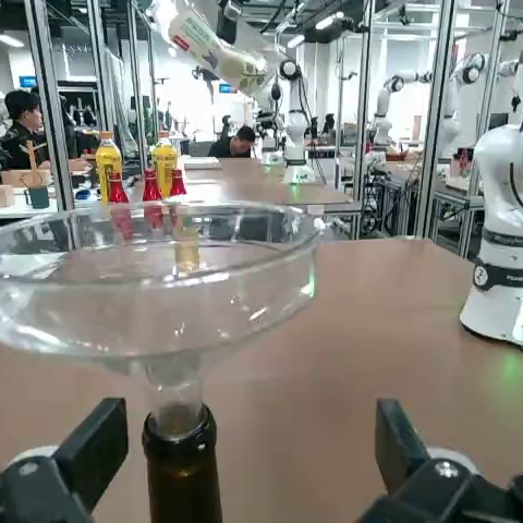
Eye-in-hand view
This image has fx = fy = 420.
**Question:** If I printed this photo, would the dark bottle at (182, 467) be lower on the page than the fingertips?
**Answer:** yes

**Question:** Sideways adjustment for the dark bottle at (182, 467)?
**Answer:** left by 1.1 in

